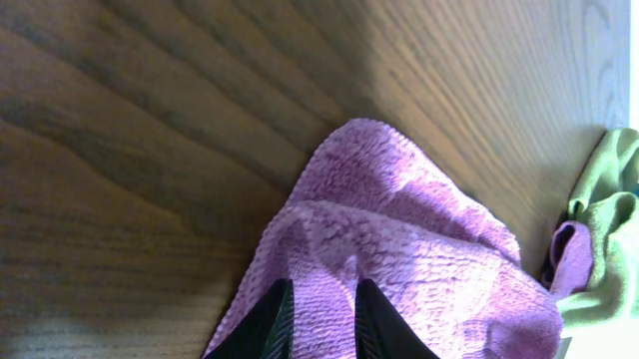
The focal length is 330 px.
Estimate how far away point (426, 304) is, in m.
0.161
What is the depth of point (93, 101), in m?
0.068
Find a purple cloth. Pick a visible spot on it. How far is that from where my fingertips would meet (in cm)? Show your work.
Where the fingertips would meet: pixel (318, 294), depth ≈ 9.5 cm
Purple cloth: pixel (566, 274), depth ≈ 39.1 cm
Forward = object depth - fingertip depth = 39.1 - 9.5 = 29.6 cm
Right of the fingertips ≈ 30.0 cm
Down from the fingertips ≈ 8.2 cm
Straight-line distance = sqrt(forward^2 + right^2 + down^2) = sqrt(29.6^2 + 30.0^2 + 8.2^2) = 42.9 cm
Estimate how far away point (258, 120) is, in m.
0.094
